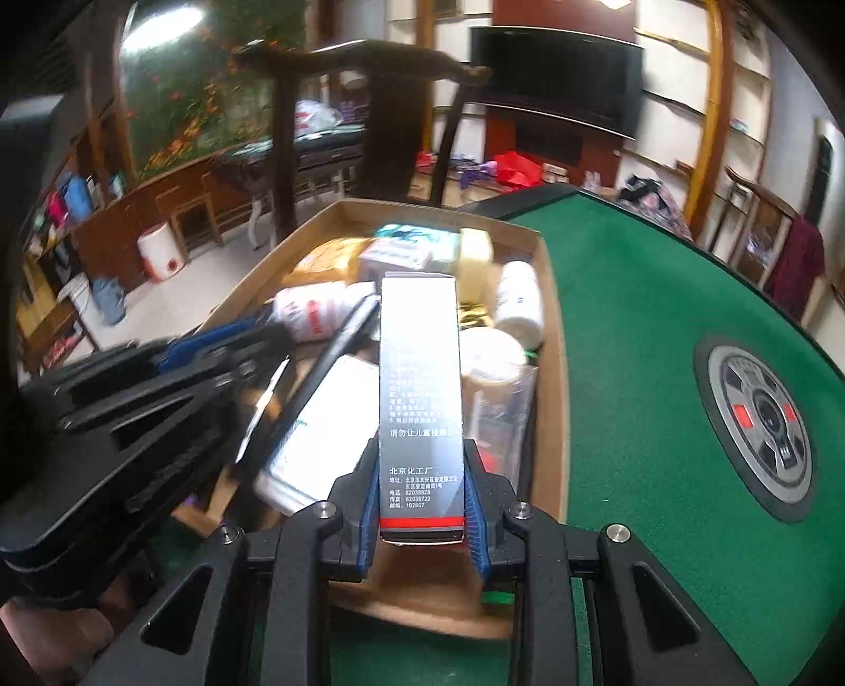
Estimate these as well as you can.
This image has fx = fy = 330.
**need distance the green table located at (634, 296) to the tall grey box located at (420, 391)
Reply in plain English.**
Roughly 12.1 in.

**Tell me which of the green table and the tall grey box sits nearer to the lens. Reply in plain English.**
That's the tall grey box.

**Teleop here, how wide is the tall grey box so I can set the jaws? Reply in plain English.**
1.1 in wide.

